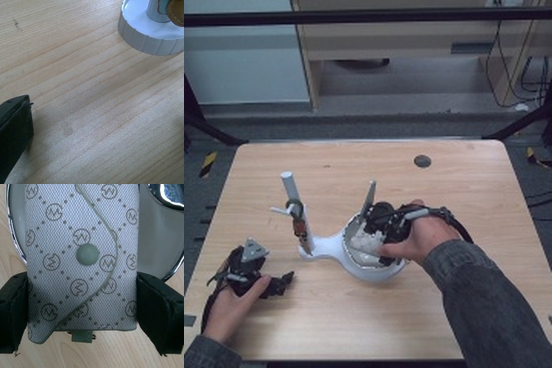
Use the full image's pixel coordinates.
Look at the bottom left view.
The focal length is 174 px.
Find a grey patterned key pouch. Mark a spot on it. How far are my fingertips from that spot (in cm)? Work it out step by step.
Where the fingertips would meet: pixel (81, 282), depth ≈ 11.2 cm
Grey patterned key pouch: pixel (82, 252), depth ≈ 8.2 cm
Ahead = object depth − fingertip depth = 8.2 − 11.2 = -3.0 cm
Right of the fingertips ≈ -0.2 cm
Down from the fingertips ≈ -1.6 cm
Straight-line distance = √(ahead² + right² + down²) = √((-3.0)² + (-0.2)² + (-1.6)²) = 3.4 cm
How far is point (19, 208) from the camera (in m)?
0.13
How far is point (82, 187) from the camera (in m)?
0.08
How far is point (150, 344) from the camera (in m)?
0.24
